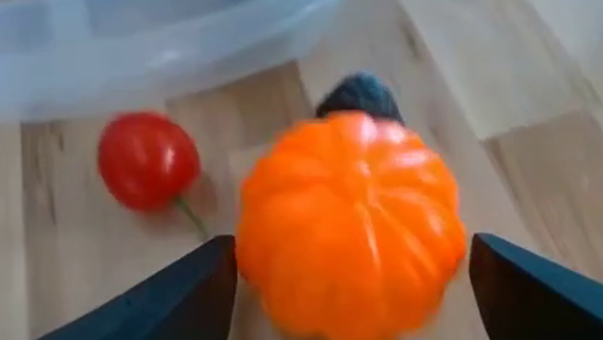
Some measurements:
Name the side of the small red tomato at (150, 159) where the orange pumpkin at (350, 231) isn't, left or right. left
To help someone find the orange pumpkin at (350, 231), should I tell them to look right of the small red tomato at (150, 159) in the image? yes
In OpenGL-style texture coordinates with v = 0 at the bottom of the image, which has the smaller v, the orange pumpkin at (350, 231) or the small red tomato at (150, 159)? the orange pumpkin
